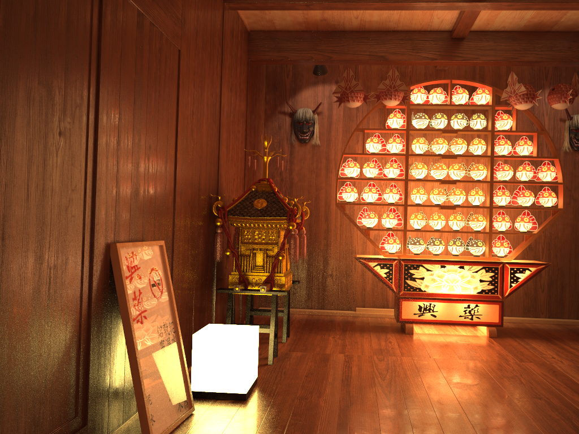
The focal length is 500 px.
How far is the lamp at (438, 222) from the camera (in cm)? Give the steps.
Edges: (431, 226), (443, 214)
True size ≈ 14.5 cm
Apparent size = √((443 − 431)² + (226 − 214)²) = 17 px
Distance from the camera = focal length × true size ÷ apparent size = 500 × 14.5 ÷ 17 = 426.5 cm
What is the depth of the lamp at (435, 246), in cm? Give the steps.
Edges: (428, 240), (443, 250)
True size ≈ 15.6 cm
Apparent size = √((443 − 428)² + (250 − 240)²) = 18 px
Distance from the camera = focal length × true size ÷ apparent size = 500 × 15.6 ÷ 18 = 433.3 cm
